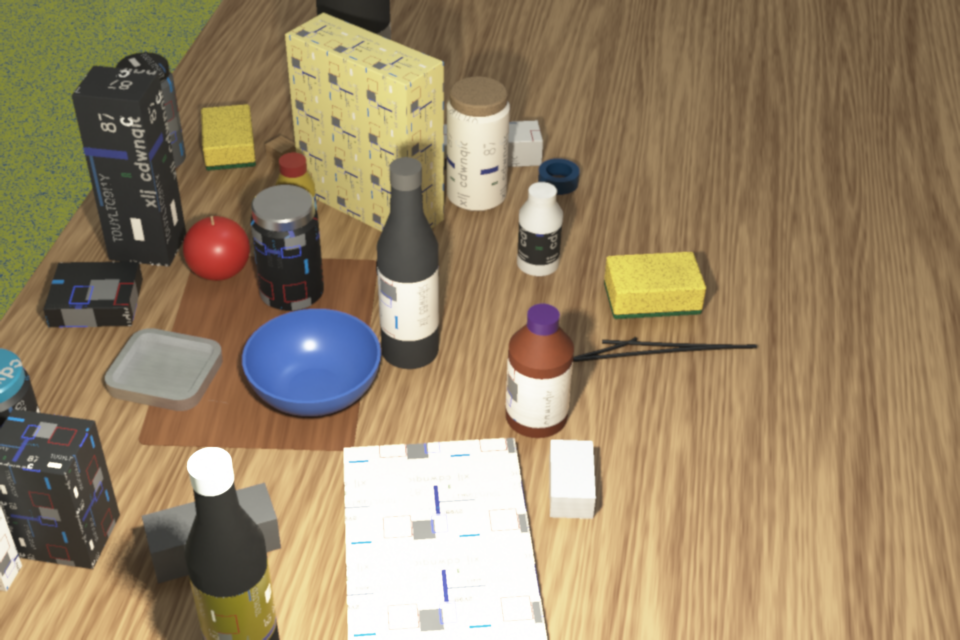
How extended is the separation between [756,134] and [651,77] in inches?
7.24

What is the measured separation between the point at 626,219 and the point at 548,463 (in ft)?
1.316

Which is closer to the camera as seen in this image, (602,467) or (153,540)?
(153,540)

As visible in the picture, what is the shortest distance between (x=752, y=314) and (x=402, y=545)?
49.5 cm

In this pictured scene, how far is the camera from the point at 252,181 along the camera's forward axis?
5.036ft

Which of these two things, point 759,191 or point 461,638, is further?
point 759,191

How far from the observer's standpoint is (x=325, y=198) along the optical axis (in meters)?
1.497

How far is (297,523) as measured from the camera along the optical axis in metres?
1.142

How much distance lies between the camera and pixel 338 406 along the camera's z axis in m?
1.205

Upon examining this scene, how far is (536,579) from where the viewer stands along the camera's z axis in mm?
1077

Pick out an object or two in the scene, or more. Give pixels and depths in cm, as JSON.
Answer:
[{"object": "bottle", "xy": [539, 375], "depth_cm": 117.0}]

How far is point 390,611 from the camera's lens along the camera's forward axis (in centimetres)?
104.9

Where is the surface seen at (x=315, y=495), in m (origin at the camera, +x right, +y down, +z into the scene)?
(-0.152, 0.162, 1.167)

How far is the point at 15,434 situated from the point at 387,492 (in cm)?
32.3

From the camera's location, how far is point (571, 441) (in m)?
1.185

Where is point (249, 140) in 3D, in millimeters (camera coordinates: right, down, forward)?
(-282, -219, 1541)

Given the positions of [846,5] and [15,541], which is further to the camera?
[846,5]

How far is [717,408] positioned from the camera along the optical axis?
1.261 meters
